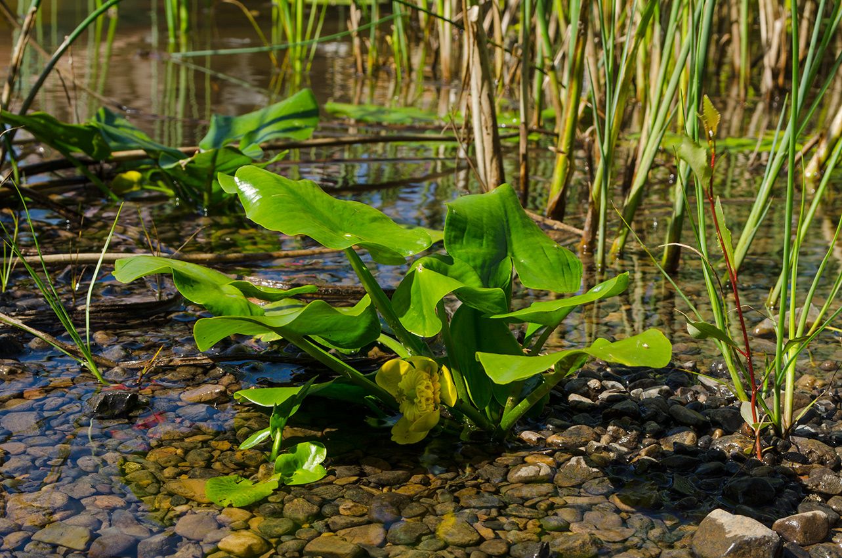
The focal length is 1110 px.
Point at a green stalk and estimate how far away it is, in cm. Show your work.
Location: (384, 306)
Edges: (345, 248), (420, 355)
Apparent span = sqrt((420 - 345)**2 + (355 - 248)**2) = 131 px
Actual span ~ 11.5 cm
Depth = focal length * actual span / apparent span = 1110 * 11.5 / 131 = 97.4 cm
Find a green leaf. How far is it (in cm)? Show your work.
Location: (321, 216)
Edges: (219, 179), (421, 250)
Apparent span = sqrt((421 - 219)**2 + (250 - 179)**2) = 214 px
Actual span ~ 18.3 cm
Depth = focal length * actual span / apparent span = 1110 * 18.3 / 214 = 94.9 cm
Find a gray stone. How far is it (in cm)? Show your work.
Location: (64, 536)
Edges: (33, 534), (90, 539)
Apparent span = sqrt((90 - 33)**2 + (539 - 534)**2) = 57 px
Actual span ~ 4.5 cm
Depth = focal length * actual span / apparent span = 1110 * 4.5 / 57 = 87.6 cm
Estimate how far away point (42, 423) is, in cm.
101.1
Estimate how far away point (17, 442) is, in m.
0.977
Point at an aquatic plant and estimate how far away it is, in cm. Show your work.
Location: (422, 306)
Edges: (119, 263), (666, 360)
Apparent span = sqrt((666 - 119)**2 + (360 - 263)**2) = 556 px
Actual span ~ 48.5 cm
Depth = focal length * actual span / apparent span = 1110 * 48.5 / 556 = 96.8 cm
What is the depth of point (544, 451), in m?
1.002
